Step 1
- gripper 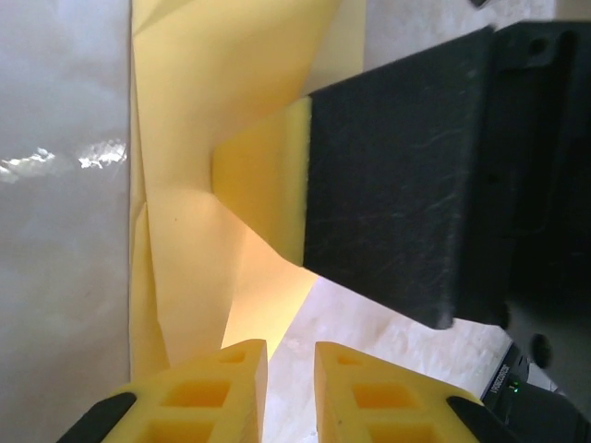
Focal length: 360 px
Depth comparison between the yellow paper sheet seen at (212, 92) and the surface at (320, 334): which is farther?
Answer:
The surface at (320, 334)
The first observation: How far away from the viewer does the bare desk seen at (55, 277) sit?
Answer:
7.9cm
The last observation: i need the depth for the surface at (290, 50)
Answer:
12.0cm
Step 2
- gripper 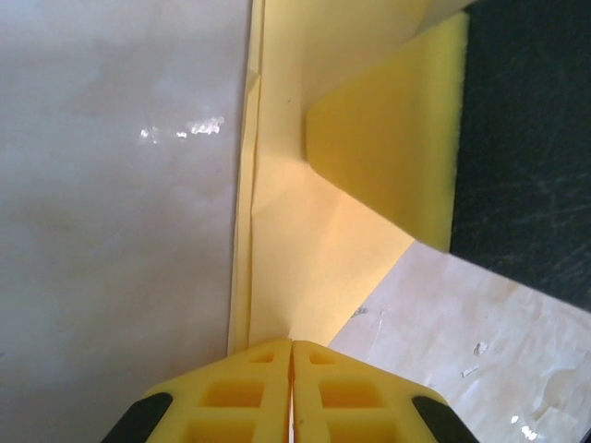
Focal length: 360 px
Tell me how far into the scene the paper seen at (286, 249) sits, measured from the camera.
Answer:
8.8cm
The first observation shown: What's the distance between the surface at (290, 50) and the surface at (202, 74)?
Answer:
3.7cm
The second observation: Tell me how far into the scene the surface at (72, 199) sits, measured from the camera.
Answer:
6.3cm
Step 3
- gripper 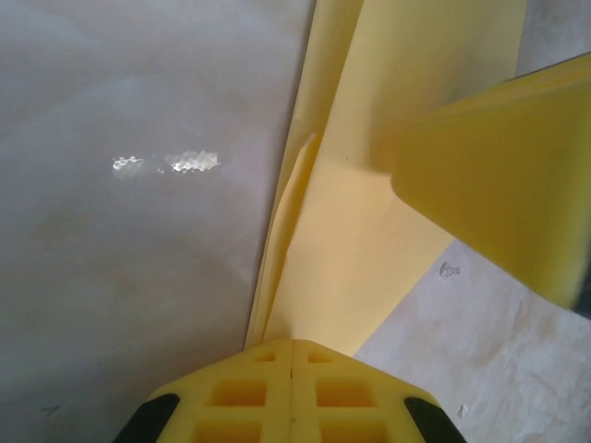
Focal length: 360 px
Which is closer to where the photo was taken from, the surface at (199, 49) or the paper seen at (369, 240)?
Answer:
The surface at (199, 49)
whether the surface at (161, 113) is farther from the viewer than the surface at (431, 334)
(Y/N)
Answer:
N
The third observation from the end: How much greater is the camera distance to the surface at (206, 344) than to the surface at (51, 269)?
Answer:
3.0cm
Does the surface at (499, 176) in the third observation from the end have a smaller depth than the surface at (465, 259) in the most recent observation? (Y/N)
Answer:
Y
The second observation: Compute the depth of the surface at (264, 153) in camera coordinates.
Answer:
8.0cm
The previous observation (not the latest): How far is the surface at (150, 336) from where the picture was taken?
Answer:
7.5cm
